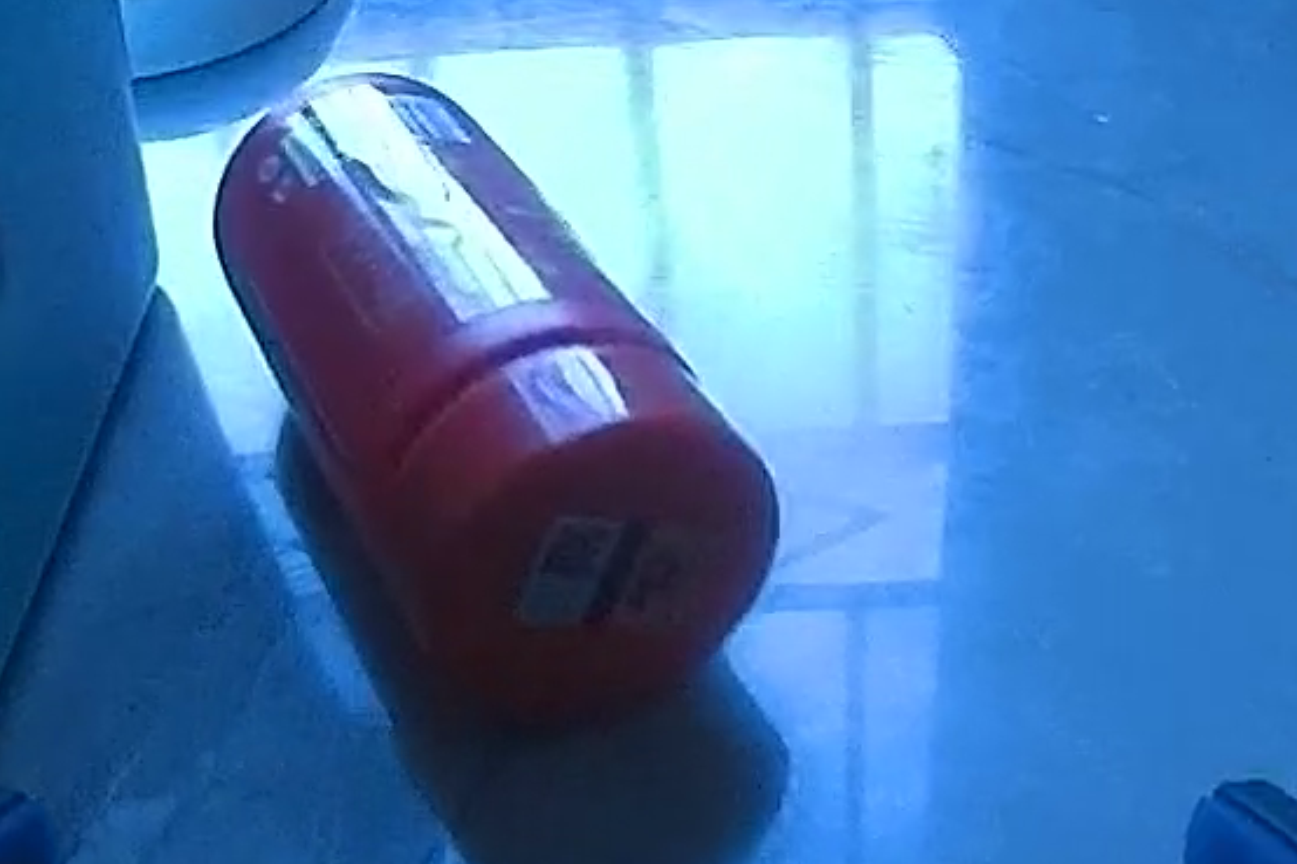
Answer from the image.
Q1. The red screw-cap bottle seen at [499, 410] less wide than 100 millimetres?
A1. yes

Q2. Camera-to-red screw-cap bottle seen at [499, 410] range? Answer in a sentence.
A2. Its depth is about 207 millimetres.

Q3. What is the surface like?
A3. Smooth, shiny and bluish

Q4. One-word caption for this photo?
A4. Bottle

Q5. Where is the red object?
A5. It is lying on a shiny surface, next to a pale object on the left.

